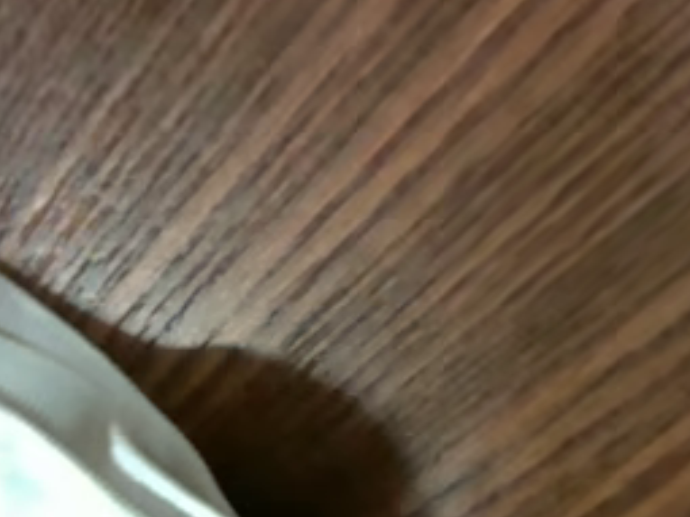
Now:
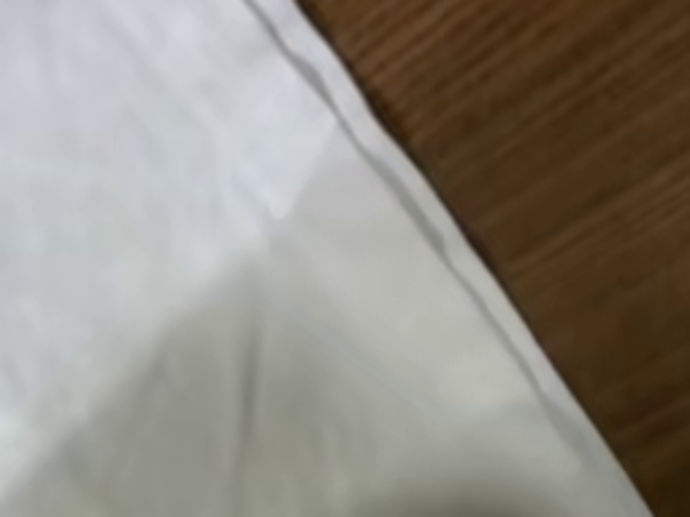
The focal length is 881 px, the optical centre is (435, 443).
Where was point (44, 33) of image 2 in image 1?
out of view
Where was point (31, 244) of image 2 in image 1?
out of view
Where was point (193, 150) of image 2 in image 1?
out of view
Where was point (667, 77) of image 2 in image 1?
out of view
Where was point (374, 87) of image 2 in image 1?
out of view
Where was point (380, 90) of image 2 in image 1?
out of view
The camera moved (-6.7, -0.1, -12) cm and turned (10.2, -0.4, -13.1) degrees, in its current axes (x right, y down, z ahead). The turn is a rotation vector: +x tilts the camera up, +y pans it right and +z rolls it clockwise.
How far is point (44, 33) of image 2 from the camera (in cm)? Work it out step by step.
In image 1: out of view, so can't triangulate
Depth ≈ 20.1 cm
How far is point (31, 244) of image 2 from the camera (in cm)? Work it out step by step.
In image 1: out of view, so can't triangulate
Depth ≈ 21.8 cm
